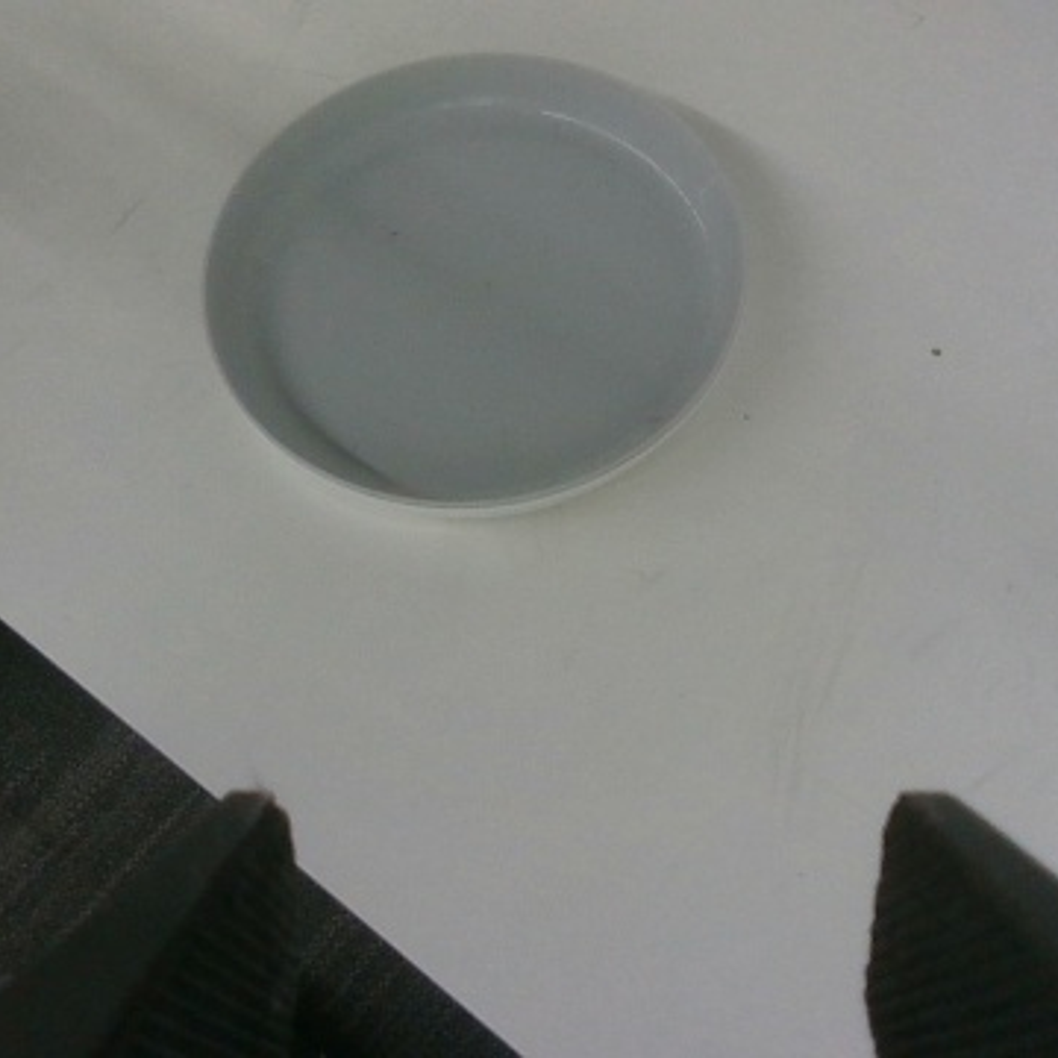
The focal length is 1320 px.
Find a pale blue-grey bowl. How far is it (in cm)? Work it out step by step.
Pixel: (468, 280)
Edge pixels: (204, 282), (742, 282)
Size in pixels = 742 − 204 = 538 px
True size ≈ 18.3 cm
Distance from the camera = focal length × true size / size in pixels = 1320 × 18.3 / 538 = 44.9 cm
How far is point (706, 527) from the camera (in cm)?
42.0
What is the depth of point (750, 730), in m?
0.389
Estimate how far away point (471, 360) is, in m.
0.451
